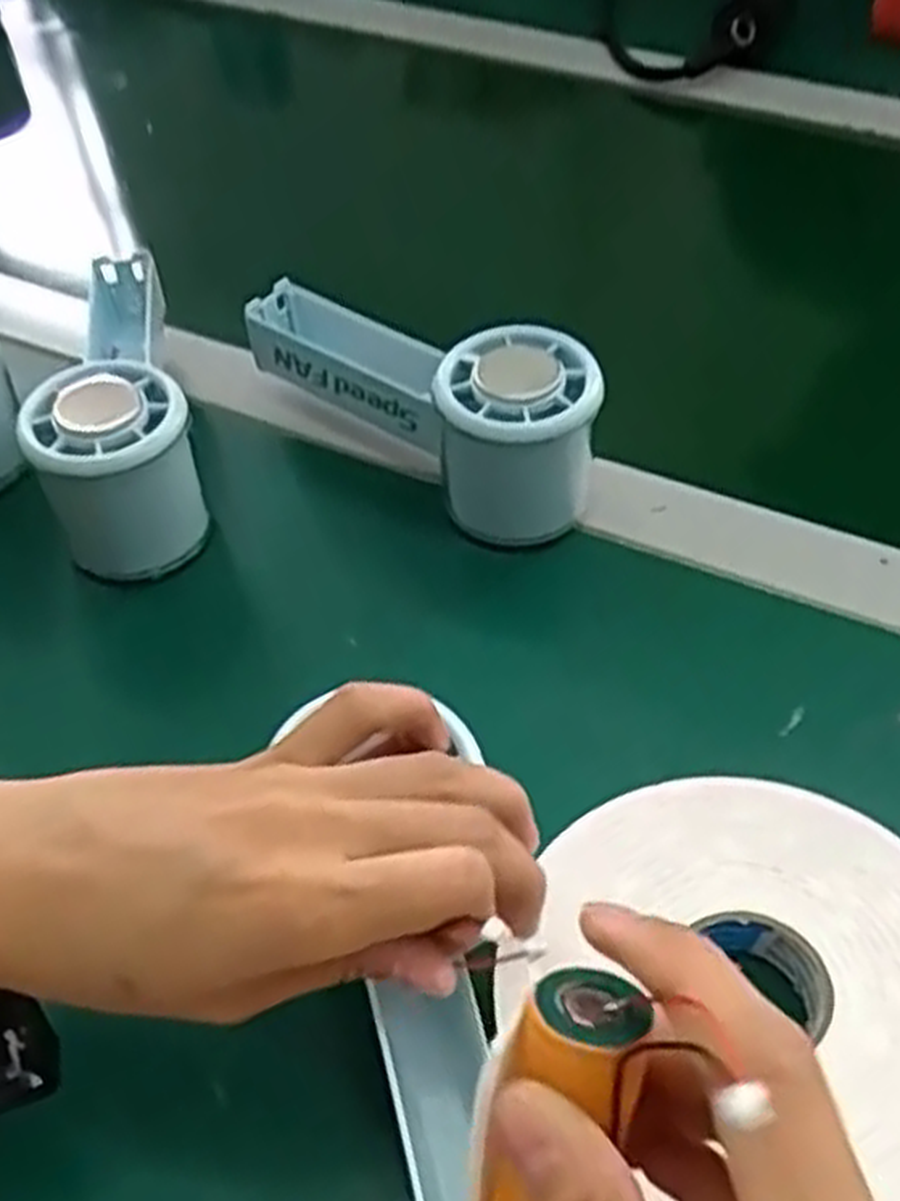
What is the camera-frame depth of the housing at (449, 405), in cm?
42.6
